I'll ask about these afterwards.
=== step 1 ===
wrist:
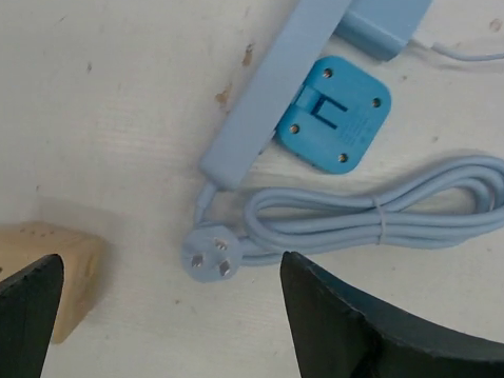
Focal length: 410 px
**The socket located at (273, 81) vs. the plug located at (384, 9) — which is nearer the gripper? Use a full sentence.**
Of the plug located at (384, 9) and the socket located at (273, 81), the fingertips are closer to the socket.

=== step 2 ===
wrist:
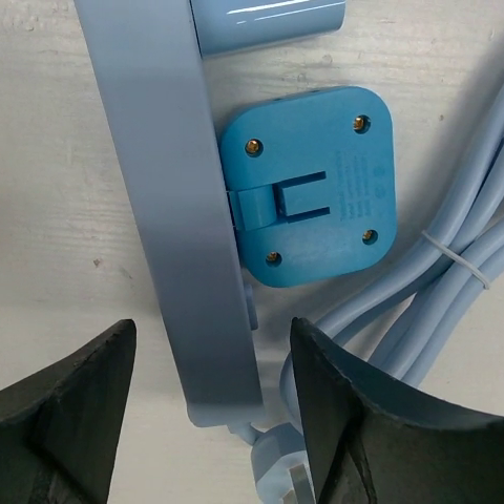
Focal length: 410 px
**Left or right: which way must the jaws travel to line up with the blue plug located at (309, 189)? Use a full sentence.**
In the photo, the blue plug located at (309, 189) is found to the right of the gripper.

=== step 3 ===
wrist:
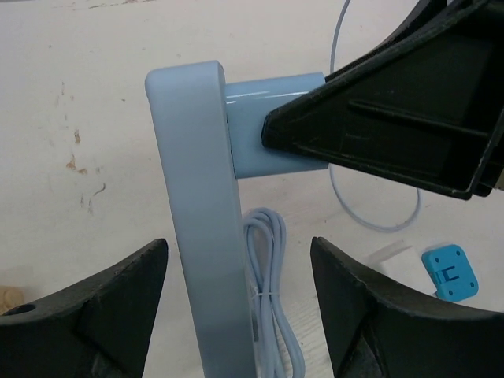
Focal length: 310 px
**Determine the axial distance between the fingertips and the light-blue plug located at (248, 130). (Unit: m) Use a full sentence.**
The approach-axis offset between the TCP and the light-blue plug located at (248, 130) is 0.02 m.

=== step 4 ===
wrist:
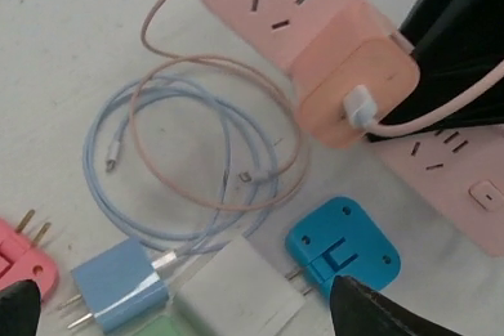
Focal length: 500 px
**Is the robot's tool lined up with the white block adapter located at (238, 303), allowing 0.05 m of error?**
no

